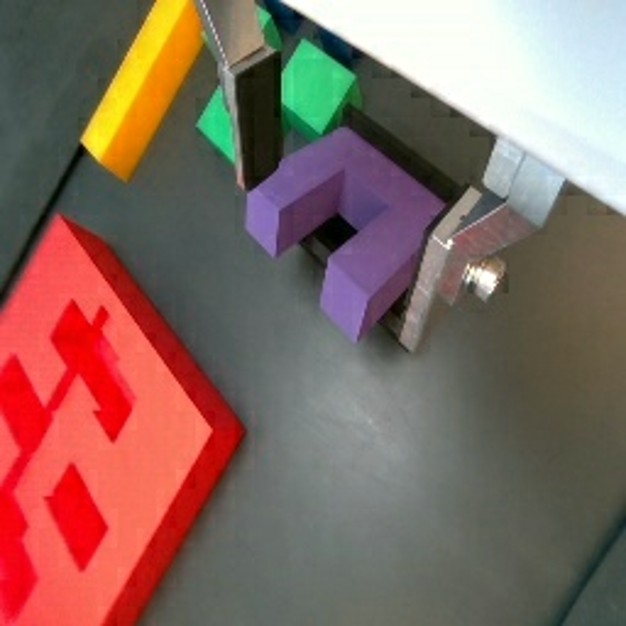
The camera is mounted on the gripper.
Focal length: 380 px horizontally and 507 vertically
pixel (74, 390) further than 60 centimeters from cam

No

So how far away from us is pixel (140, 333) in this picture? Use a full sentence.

Looking through the camera, pixel (140, 333) is about 30.2 centimeters away.

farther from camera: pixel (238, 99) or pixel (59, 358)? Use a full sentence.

Ranking pixel (238, 99) and pixel (59, 358) by depth, the farther comes out as pixel (59, 358).

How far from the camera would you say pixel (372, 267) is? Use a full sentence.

From the lens, pixel (372, 267) is about 21.8 centimeters away.

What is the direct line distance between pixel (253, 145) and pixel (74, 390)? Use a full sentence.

Measured point to point, pixel (253, 145) and pixel (74, 390) are 26.3 centimeters apart.

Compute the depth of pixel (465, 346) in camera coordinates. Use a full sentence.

The distance between the camera and pixel (465, 346) comes out to 27.3 centimeters.

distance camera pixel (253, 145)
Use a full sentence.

The camera depth at pixel (253, 145) is 16.4 centimeters.

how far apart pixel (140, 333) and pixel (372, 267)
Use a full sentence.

The real-world distance between pixel (140, 333) and pixel (372, 267) is approximately 19.1 centimeters.

